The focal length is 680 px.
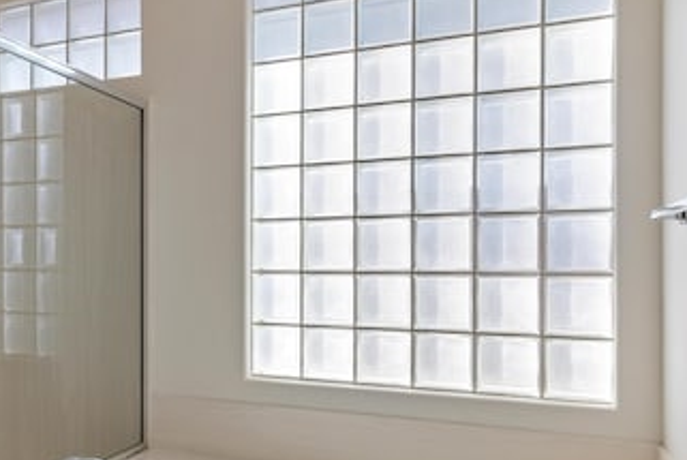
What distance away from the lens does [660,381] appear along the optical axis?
2108mm

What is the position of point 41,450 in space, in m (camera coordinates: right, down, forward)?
(-0.98, 0.71, 2.01)

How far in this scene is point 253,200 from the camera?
2.53 meters

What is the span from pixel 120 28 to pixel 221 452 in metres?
1.72

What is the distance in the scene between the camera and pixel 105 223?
234 cm

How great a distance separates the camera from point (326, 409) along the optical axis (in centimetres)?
234

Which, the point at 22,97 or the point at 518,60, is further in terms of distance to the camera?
the point at 518,60

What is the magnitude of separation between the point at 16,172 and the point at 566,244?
169cm

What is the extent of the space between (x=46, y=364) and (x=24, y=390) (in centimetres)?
13

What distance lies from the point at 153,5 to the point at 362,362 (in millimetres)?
1568

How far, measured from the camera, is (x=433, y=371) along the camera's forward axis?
2313mm

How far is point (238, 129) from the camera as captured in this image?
8.18ft

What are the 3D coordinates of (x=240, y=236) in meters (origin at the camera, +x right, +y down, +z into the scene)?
(-0.38, 0.02, 2.46)

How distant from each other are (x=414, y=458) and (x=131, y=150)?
1.50 metres

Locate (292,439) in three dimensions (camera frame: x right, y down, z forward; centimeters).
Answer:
(-18, 74, 235)

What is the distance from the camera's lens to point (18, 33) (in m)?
2.88

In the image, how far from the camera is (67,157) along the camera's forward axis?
7.14 feet

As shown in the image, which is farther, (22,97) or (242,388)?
(242,388)

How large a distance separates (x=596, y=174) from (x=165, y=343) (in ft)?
5.12

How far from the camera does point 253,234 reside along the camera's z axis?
2520mm

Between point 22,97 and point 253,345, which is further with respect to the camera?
point 253,345
